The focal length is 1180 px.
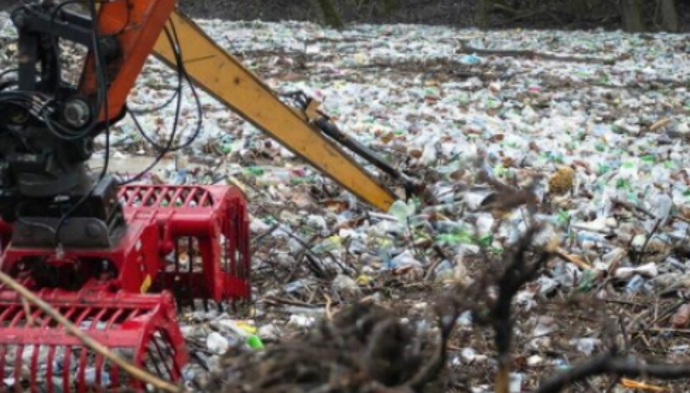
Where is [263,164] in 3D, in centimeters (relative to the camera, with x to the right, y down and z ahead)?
(-55, -21, 798)

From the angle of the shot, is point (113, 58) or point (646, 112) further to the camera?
point (646, 112)

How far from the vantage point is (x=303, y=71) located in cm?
1268

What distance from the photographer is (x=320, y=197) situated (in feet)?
23.2

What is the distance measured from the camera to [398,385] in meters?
2.10

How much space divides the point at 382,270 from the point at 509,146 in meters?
2.98

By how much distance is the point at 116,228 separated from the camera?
13.5 ft

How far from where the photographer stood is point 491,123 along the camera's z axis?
9299 mm

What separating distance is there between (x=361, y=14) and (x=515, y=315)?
21.0 meters

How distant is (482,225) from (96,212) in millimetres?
2753

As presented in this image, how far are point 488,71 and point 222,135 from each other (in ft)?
16.1

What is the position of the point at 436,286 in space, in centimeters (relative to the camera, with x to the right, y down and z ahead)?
(42, 41, 538)

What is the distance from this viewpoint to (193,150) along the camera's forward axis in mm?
8331

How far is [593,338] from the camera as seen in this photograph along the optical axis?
462 centimetres

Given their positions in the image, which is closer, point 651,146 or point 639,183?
point 639,183

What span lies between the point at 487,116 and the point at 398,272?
14.1ft

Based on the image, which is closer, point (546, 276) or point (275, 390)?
point (275, 390)

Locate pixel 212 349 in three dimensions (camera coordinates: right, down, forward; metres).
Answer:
(-0.50, 0.57, 4.41)

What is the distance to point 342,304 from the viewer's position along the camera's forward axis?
5051 millimetres

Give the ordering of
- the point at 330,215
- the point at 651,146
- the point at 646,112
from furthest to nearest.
1. the point at 646,112
2. the point at 651,146
3. the point at 330,215

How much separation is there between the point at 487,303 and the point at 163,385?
653 millimetres

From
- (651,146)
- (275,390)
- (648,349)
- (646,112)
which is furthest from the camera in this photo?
(646,112)

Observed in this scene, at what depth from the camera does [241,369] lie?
7.00 ft
